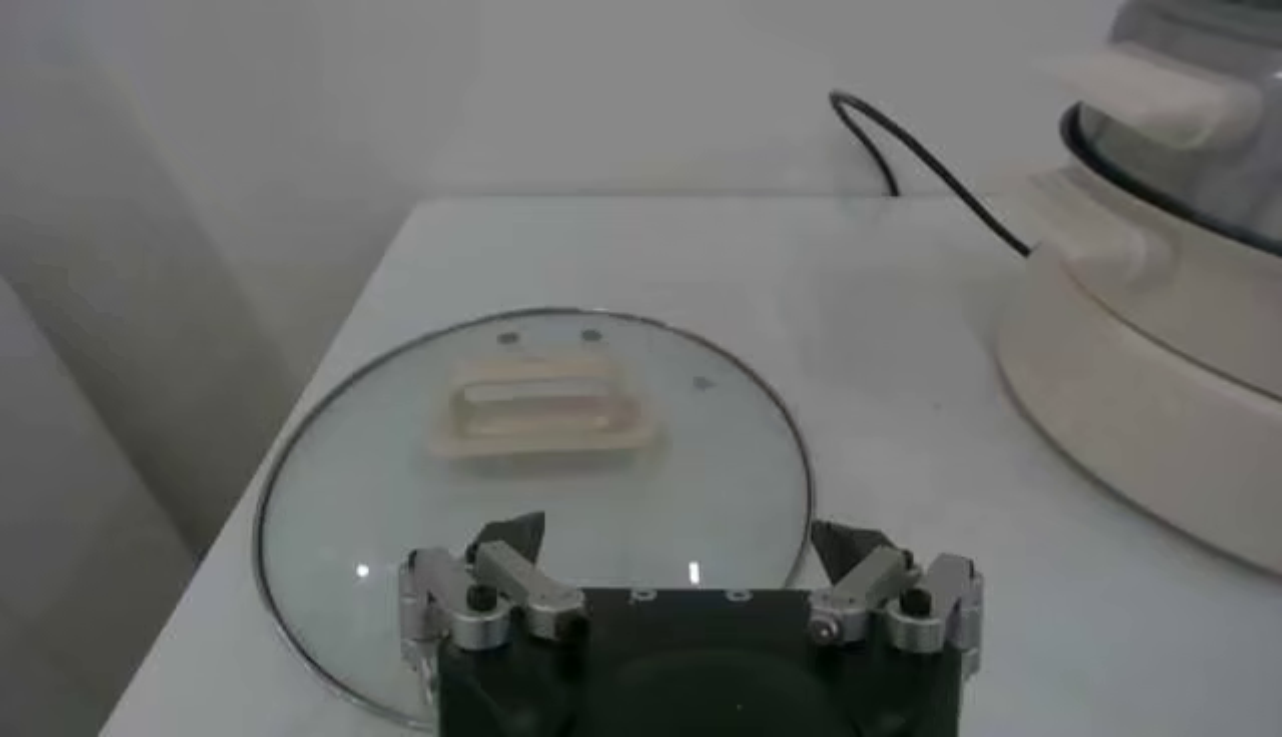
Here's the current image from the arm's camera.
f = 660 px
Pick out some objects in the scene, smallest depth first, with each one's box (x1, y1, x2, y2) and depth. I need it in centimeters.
- white electric cooker: [998, 0, 1282, 571], 31.0 cm
- glass pot lid: [254, 308, 813, 725], 35.6 cm
- black power cord: [829, 90, 1032, 256], 54.2 cm

